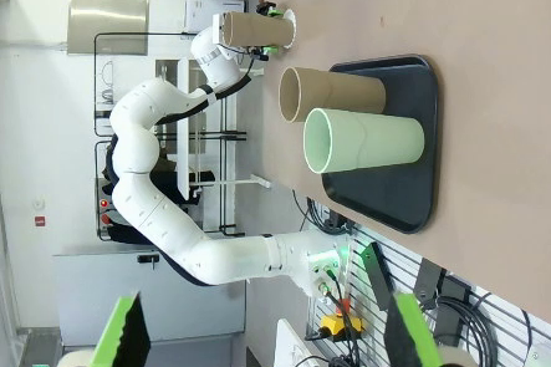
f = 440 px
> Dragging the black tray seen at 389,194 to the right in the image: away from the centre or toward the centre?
away from the centre
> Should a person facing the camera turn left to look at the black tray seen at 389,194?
yes
